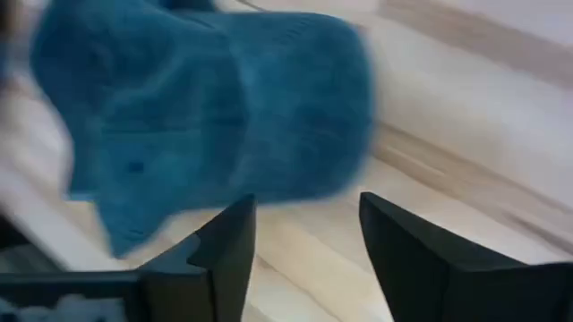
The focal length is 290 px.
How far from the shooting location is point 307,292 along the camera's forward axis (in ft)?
0.748

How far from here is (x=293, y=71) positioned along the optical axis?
15.9cm

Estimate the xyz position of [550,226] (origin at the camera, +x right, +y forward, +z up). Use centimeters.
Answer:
(14.8, 16.1, -3.8)

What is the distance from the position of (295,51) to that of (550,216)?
0.168m

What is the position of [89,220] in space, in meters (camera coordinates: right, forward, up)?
(-0.221, 0.326, -0.069)

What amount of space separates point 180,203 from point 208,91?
0.071m

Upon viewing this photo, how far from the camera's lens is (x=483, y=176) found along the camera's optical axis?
170mm

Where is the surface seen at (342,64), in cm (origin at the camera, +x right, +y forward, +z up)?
(3.1, 15.8, 5.1)

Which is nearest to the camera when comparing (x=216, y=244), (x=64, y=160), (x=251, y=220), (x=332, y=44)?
(x=216, y=244)

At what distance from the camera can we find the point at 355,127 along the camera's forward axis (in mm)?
166

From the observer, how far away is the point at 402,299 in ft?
0.257

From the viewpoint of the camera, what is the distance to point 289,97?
0.161m

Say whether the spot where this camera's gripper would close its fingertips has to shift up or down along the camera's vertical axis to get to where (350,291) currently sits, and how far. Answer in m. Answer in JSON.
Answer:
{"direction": "down", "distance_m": 0.079}

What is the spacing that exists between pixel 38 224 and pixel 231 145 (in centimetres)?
36.2

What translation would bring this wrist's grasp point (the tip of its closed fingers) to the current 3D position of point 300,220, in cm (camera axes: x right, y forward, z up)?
(0.1, 11.1, -2.8)

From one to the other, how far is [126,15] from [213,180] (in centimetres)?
11.2

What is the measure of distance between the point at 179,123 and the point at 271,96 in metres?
0.056

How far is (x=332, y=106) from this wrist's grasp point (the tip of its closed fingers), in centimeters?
7.3

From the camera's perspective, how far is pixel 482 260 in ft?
0.198

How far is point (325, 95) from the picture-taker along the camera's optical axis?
0.528 feet

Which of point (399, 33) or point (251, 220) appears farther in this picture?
point (399, 33)

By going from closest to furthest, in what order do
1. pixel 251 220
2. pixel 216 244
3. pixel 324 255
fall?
pixel 216 244 → pixel 251 220 → pixel 324 255

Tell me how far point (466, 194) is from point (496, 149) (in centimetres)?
3.1

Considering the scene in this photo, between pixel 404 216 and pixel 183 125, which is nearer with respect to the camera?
pixel 404 216

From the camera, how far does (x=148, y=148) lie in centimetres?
17.7

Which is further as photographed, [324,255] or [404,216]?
[324,255]

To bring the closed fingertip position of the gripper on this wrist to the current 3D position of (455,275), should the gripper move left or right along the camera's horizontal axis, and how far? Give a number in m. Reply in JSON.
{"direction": "right", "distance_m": 0.023}
